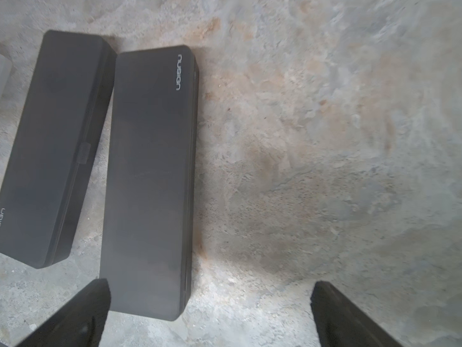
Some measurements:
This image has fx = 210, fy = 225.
> The black case at (35,216) width? Use centimeters. Reply in plain English.
The real-world width of the black case at (35,216) is close to 7.9 centimeters.
> What's the distance from my viewpoint to the black case at (35,216)? Use centimeters. Reply in plain English.
The black case at (35,216) appears at a camera distance of 19.2 centimeters.
